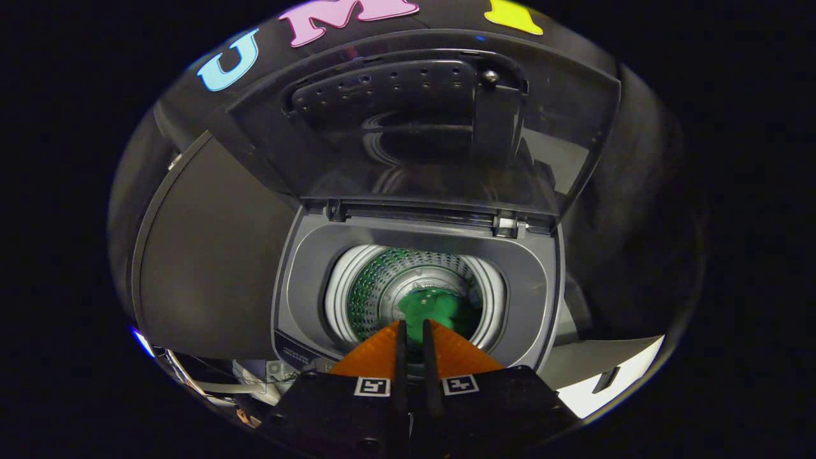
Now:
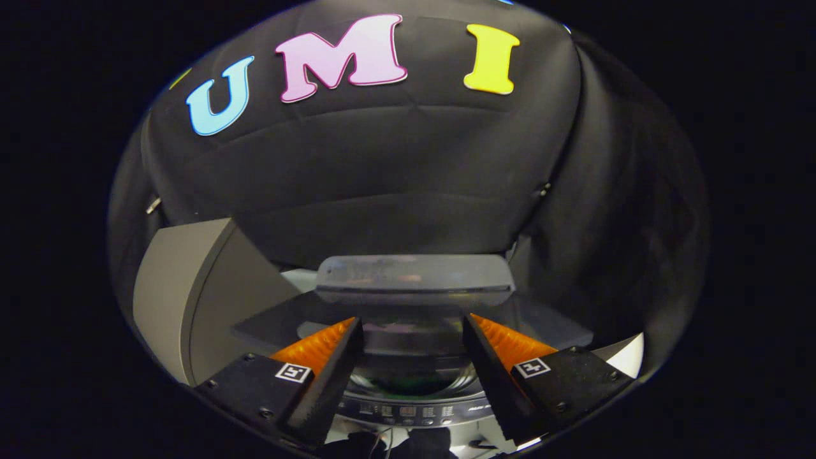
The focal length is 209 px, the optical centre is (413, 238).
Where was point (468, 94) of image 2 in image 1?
[493, 25]
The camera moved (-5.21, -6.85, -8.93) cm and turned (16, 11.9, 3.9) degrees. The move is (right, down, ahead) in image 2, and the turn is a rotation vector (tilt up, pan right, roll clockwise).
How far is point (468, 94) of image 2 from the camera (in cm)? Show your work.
Same point in image 1: (493, 25)
Lens distortion: too large to triangulate
Estimated depth ~ 43.8 cm
